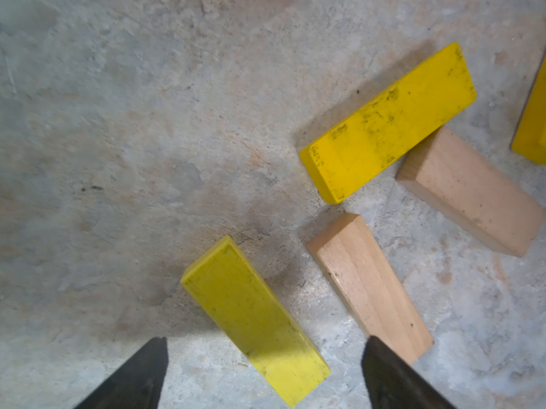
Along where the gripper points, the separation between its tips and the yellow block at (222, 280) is 0.7 inches.
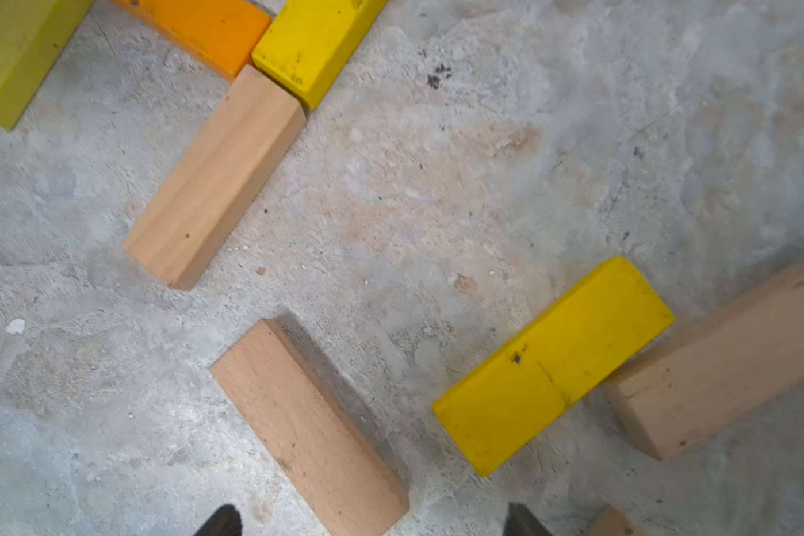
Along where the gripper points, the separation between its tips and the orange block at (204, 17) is 5.5 inches.
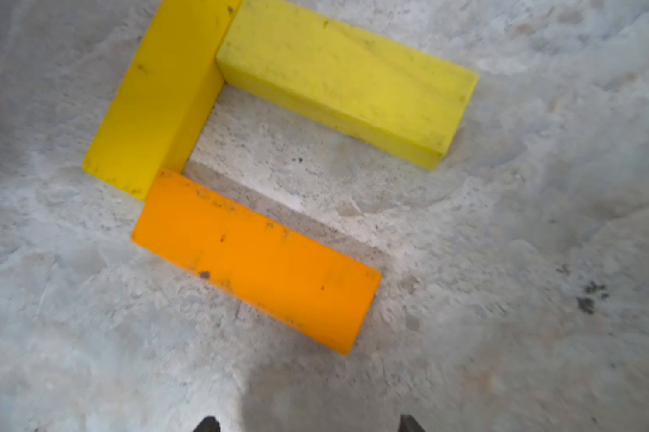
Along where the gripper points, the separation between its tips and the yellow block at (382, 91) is 2.1 inches.
